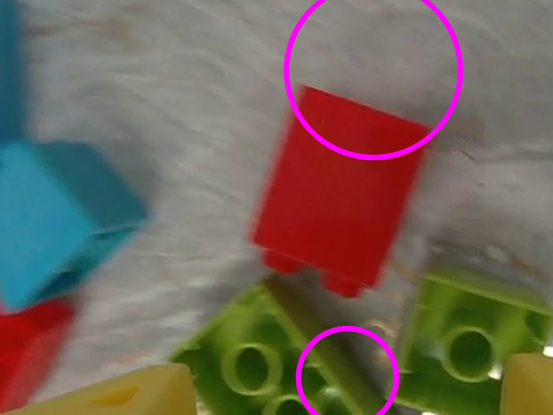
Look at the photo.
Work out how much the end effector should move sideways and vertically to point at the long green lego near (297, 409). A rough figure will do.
Left 0.01 m, down 0.05 m

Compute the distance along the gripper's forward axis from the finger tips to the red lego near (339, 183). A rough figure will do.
About 0.06 m

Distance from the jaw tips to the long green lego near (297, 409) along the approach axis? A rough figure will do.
About 0.05 m

